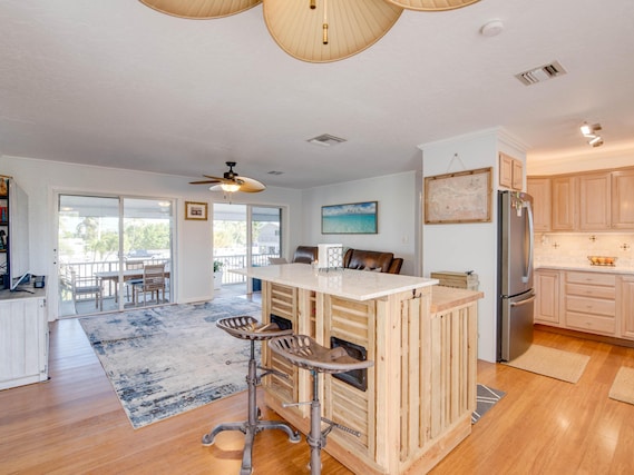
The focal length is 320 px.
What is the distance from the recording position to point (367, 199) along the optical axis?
6.52 m

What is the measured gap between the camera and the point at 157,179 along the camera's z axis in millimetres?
5883

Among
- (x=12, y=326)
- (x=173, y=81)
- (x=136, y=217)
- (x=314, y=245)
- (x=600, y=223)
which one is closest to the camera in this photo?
(x=173, y=81)

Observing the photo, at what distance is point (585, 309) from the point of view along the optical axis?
13.9 feet

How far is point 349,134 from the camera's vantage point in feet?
11.9

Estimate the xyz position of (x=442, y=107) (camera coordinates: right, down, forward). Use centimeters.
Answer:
(112, -116, 285)

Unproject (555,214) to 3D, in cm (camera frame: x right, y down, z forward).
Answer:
(351, -34, 476)

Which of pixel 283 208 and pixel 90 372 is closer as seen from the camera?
pixel 90 372

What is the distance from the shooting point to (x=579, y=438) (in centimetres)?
223

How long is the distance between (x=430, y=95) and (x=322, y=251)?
1557 millimetres

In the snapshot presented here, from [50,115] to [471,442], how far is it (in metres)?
4.50

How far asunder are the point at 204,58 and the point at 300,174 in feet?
12.9

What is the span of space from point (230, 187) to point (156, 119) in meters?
1.44

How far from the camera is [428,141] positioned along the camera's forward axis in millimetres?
3921

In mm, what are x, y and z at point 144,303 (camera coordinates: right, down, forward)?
(-3234, 1231, 5922)

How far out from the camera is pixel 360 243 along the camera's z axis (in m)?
6.70

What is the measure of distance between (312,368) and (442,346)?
0.98 metres

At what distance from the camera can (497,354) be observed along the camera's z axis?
352 cm

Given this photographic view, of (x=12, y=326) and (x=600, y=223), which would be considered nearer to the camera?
(x=12, y=326)

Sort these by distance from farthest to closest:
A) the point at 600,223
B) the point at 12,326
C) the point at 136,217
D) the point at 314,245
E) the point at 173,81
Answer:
the point at 314,245
the point at 136,217
the point at 600,223
the point at 12,326
the point at 173,81

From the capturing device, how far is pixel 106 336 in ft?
13.9

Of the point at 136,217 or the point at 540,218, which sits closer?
the point at 540,218

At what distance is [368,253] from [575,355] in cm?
323
